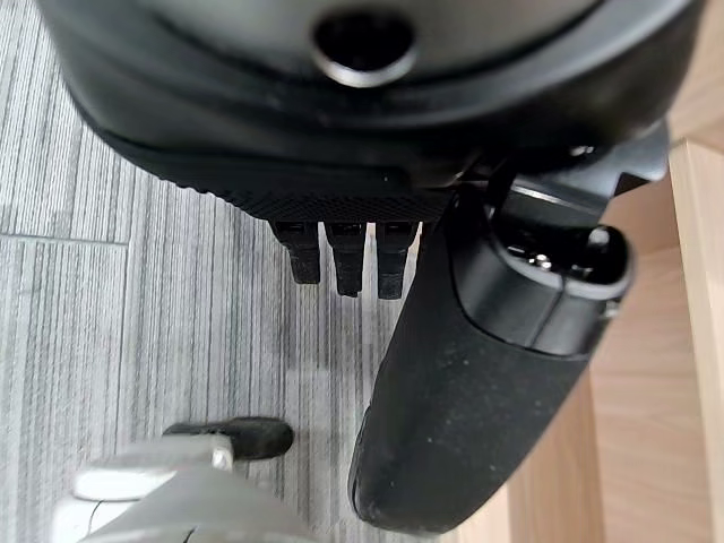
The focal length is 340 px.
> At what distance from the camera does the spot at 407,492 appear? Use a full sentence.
The distance between the lens and the spot at 407,492 is 7.8 cm.
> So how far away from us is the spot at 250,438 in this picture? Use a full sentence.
In this image, the depth of the spot at 250,438 is roughly 50.2 cm.
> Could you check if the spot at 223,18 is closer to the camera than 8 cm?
yep
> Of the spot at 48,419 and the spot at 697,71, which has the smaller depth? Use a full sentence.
Measured from the camera, the closer of the spot at 48,419 and the spot at 697,71 is the spot at 697,71.
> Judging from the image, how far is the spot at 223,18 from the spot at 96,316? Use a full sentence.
As the crow flies, the spot at 223,18 to the spot at 96,316 is 62.8 cm.
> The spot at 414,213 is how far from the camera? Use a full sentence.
The distance between the lens and the spot at 414,213 is 9.3 cm.
